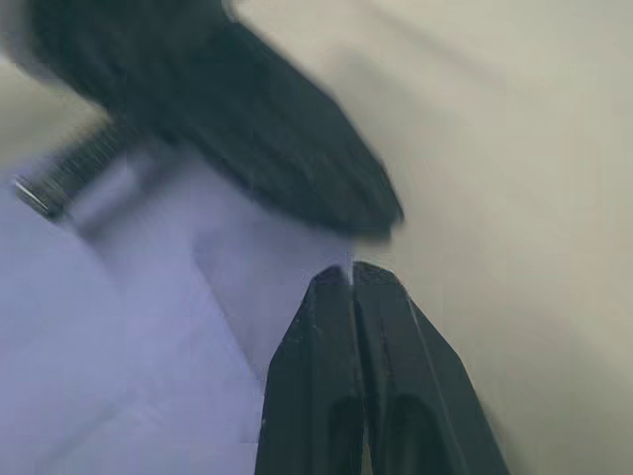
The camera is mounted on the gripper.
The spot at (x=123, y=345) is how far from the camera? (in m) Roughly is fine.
Maybe 0.11 metres.
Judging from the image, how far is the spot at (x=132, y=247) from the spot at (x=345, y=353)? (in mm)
My estimate is 85 millimetres.
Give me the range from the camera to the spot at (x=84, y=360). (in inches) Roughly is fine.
It's 4 inches away.
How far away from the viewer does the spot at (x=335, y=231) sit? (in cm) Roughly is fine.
Roughly 11 centimetres from the viewpoint.
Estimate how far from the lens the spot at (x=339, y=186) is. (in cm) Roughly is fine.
The spot at (x=339, y=186) sits about 10 centimetres away.
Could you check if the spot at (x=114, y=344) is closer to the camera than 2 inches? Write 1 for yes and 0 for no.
0
